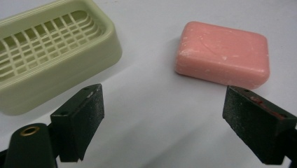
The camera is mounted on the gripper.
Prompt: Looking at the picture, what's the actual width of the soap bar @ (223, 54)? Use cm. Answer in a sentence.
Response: From the image, the width of the soap bar @ (223, 54) is estimated at 7.4 cm.

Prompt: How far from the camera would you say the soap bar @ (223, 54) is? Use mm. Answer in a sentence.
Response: The z-distance from the camera to the soap bar @ (223, 54) is 127 mm.

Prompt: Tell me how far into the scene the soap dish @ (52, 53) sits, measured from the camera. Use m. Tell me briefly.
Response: The soap dish @ (52, 53) is at a depth of 0.144 m.

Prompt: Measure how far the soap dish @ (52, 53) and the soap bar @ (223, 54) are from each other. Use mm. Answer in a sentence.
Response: The vector from the soap dish @ (52, 53) to the soap bar @ (223, 54) has a length of 155 mm.

